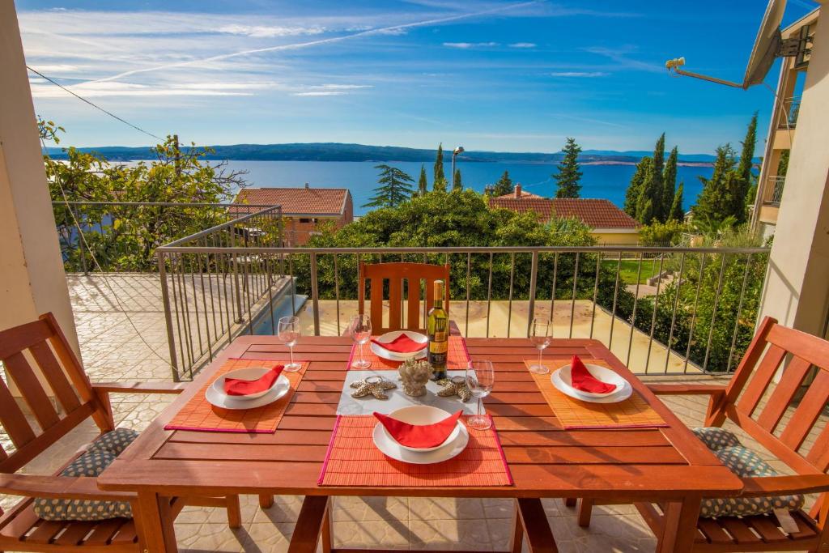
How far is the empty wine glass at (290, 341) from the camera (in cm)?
179.0
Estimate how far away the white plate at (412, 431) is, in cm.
139.4
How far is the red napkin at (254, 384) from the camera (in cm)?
158.6
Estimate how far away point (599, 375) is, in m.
1.719
